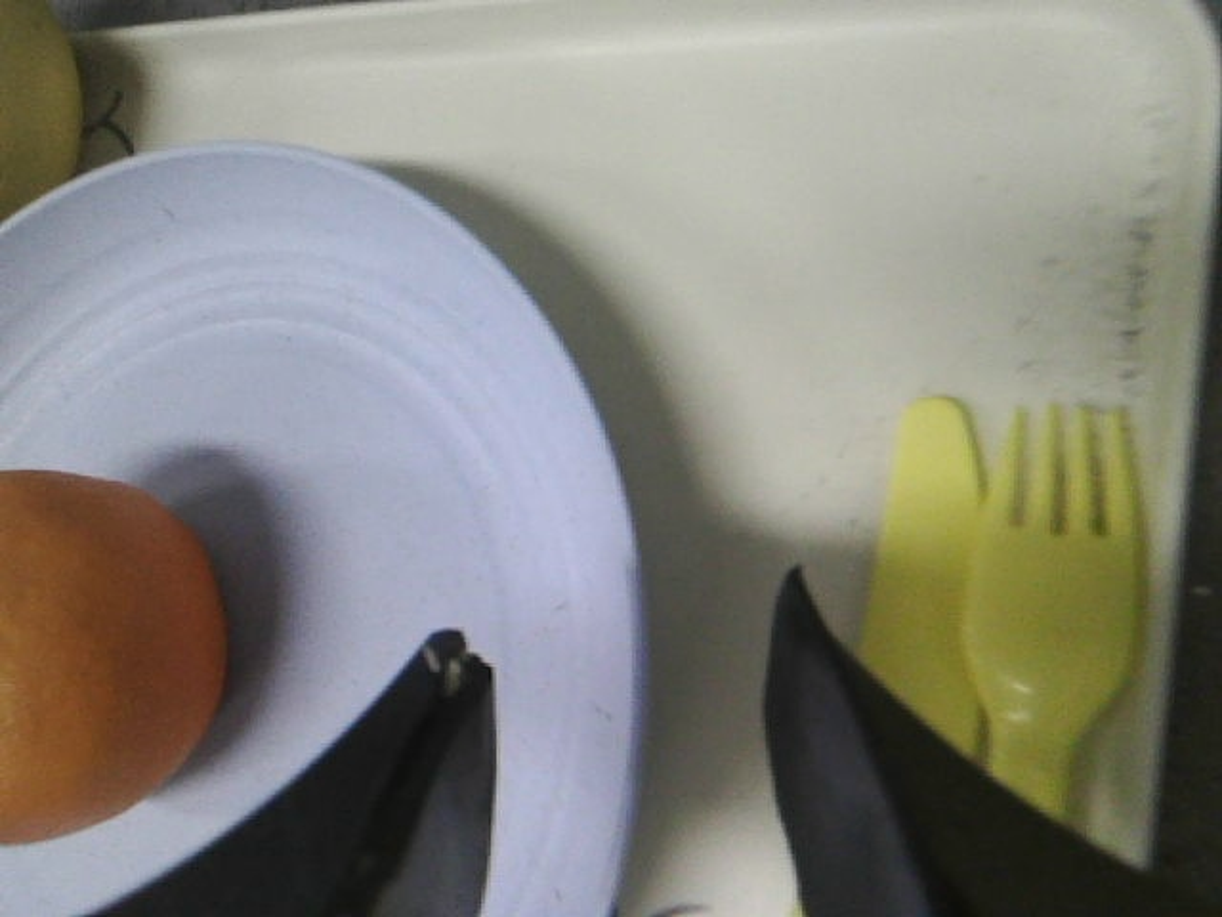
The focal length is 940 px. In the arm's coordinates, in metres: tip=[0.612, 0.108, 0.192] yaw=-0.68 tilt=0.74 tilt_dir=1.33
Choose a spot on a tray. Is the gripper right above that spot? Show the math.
Tray: pixel (787, 218)
Going straight down, the gripper lands at: (745, 700)
Gap right in the picture ≈ 0.016 m
Gap up in the picture ≈ 0.089 m
Picture right, in the arm's axes = (cos(yaw), sin(yaw)) = (cos(-0.68), sin(-0.68)) = (0.778, -0.629)
Picture up, in the arm's axes = (-sin(yaw), cos(yaw)) = (0.629, 0.778)
Move = gap right × picture right + gap up × picture up = 0.016 × (0.778, -0.629) + 0.089 × (0.629, 0.778) = (0.068, 0.059) m
Goal = tip + move = (0.612, 0.108) + (0.068, 0.059) = (0.680, 0.167) m
Length of the move = √(0.068² + 0.059²) = 0.090 m
Lined up (within 0.02 m)? 0.090 ≥ 0.02, so no
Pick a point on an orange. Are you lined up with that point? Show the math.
Orange: pixel (111, 619)
Going straight down, the gripper lands at: (745, 700)
Gap right in the picture ≈ -0.106 m
Gap up in the picture ≈ 0.017 m
Picture right, in the arm's axes = (cos(yaw), sin(yaw)) = (cos(-0.68), sin(-0.68)) = (0.778, -0.629)
Picture up, in the arm's axes = (-sin(yaw), cos(yaw)) = (0.629, 0.778)
Move = gap right × picture right + gap up × picture up = -0.106 × (0.778, -0.629) + 0.017 × (0.629, 0.778) = (-0.072, 0.080) m
Goal = tip + move = (0.612, 0.108) + (-0.072, 0.080) = (0.540, 0.188) m
Length of the move = √((-0.072)² + 0.080²) = 0.108 m
Lined up (within 0.02 m)? 0.108 ≥ 0.02, so no
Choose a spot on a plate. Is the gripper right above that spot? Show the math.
Plate: pixel (252, 333)
Going straight down, the gripper lands at: (745, 700)
Gap right in the picture ≈ -0.111 m
Gap up in the picture ≈ 0.086 m
Picture right, in the arm's axes = (cos(yaw), sin(yaw)) = (cos(-0.68), sin(-0.68)) = (0.778, -0.629)
Picture up, in the arm's axes = (-sin(yaw), cos(yaw)) = (0.629, 0.778)
Move = gap right × picture right + gap up × picture up = -0.111 × (0.778, -0.629) + 0.086 × (0.629, 0.778) = (-0.032, 0.137) m
Goal = tip + move = (0.612, 0.108) + (-0.032, 0.137) = (0.580, 0.245) m
Length of the move = √((-0.032)² + 0.137²) = 0.141 m
Lined up (within 0.02 m)? 0.141 ≥ 0.02, so no
